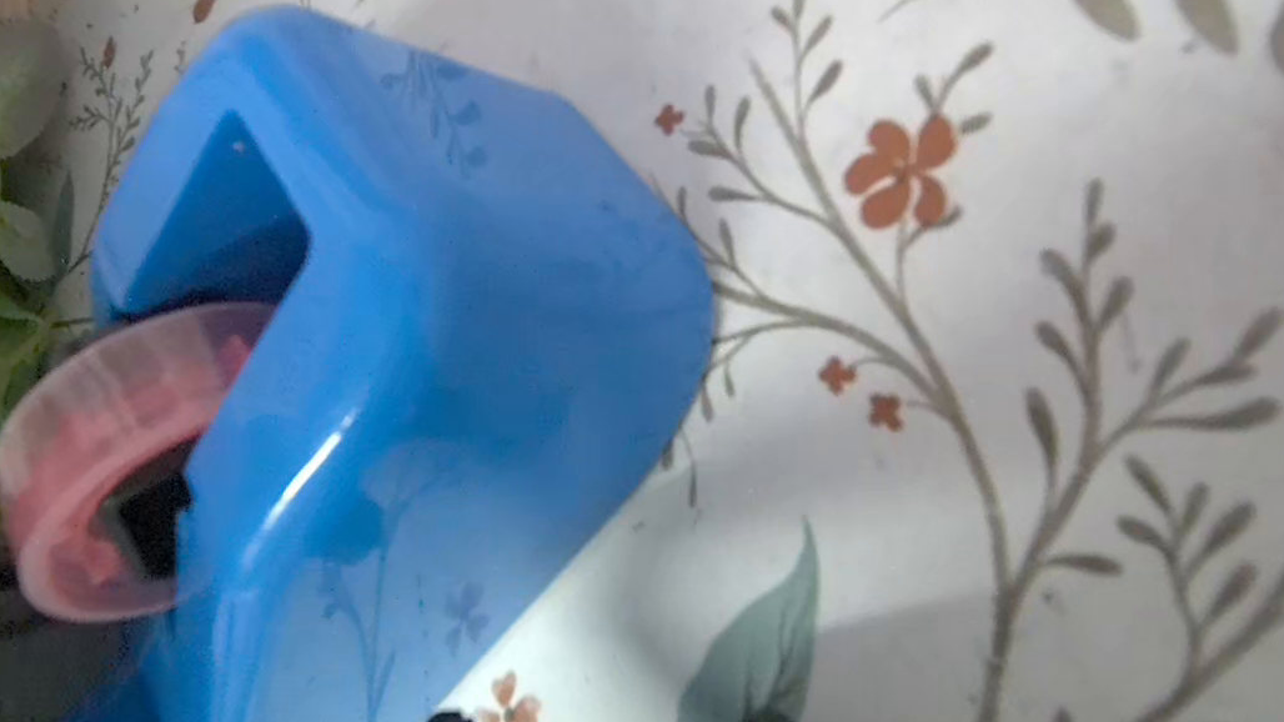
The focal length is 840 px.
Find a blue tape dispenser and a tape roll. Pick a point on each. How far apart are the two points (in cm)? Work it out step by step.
Blue tape dispenser: at (381, 390), depth ≈ 7.4 cm
Tape roll: at (123, 406), depth ≈ 8.5 cm
Difference across the image ≈ 2.9 cm
Depth difference = 8.5 - 7.4 = 1.1 cm
Total distance = √(difference across the image² + depth difference²) = √(2.9² + 1.1²) = 3.1 cm
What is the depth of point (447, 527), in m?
0.09
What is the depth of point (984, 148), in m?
0.09
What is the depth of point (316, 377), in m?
0.08
